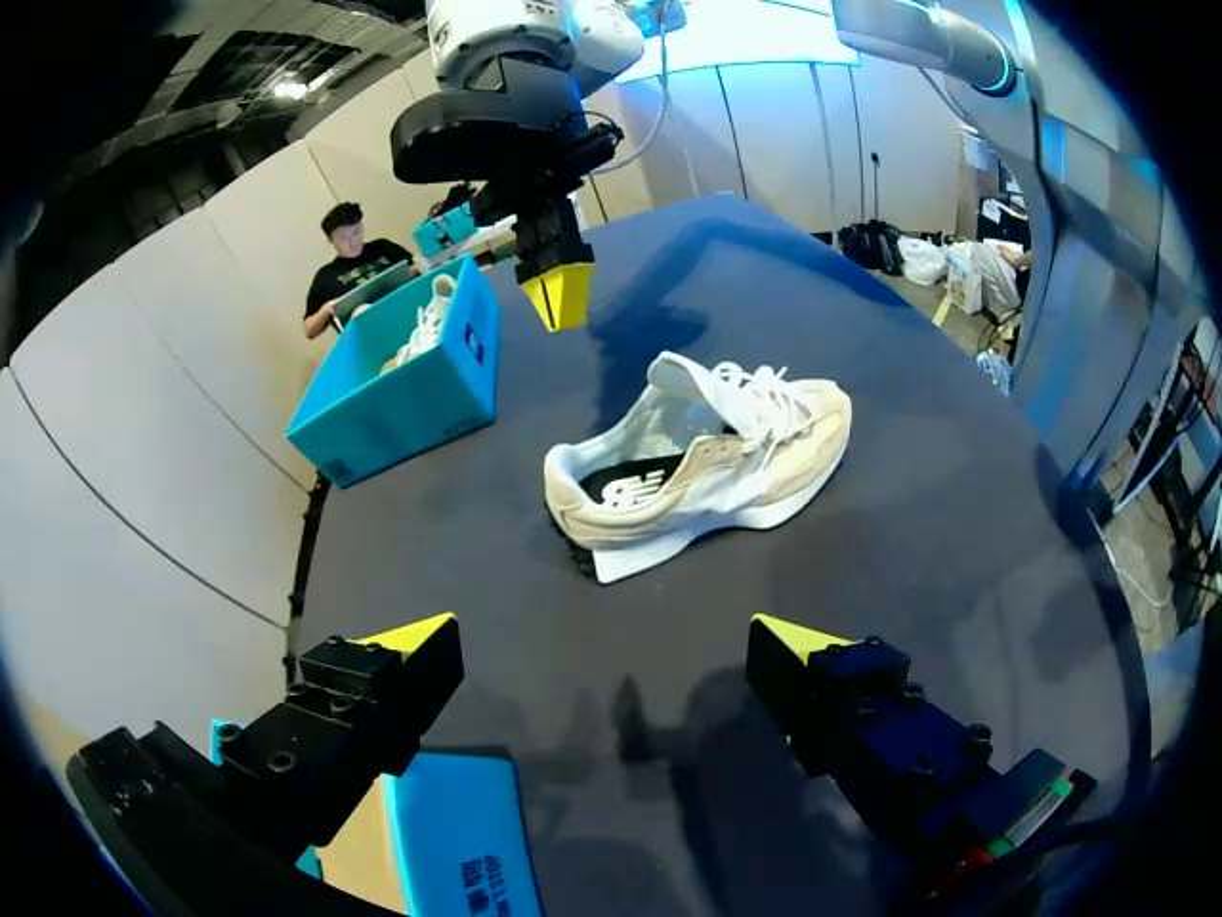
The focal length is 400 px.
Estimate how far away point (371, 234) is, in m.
1.98
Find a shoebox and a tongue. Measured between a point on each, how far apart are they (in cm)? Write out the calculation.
Shoebox: at (363, 419), depth ≈ 47.1 cm
Tongue: at (690, 373), depth ≈ 25.1 cm
Difference in the image plane ≈ 38.0 cm
Depth difference = 47.1 − 25.1 = 22.0 cm
Straight-line distance = √(difference in the image plane² + depth difference²) = √(38.0² + 22.0²) = 43.9 cm
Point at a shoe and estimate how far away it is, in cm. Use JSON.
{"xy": [728, 447], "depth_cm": 27.2}
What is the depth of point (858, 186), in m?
1.60
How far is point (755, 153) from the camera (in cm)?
157.6
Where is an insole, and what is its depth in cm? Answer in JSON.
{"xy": [625, 486], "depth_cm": 33.7}
